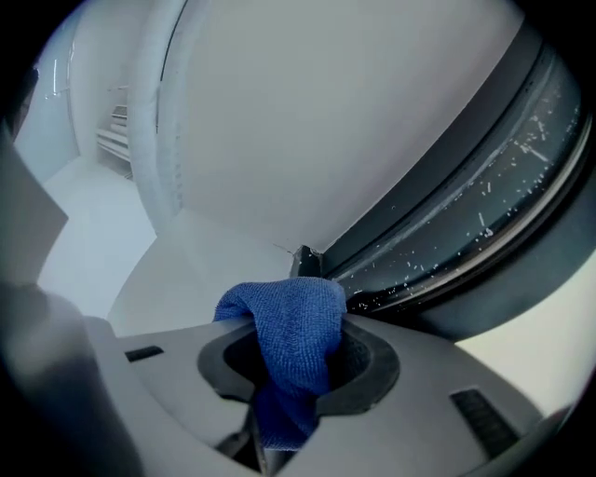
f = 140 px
the cloth located at <292, 326> camera range ... 73mm.
the spot at <384, 120> vs the spot at <255, 265> nearer ... The spot at <384, 120>.
nearer of the spot at <261, 156> and the spot at <185, 271> ... The spot at <261, 156>.
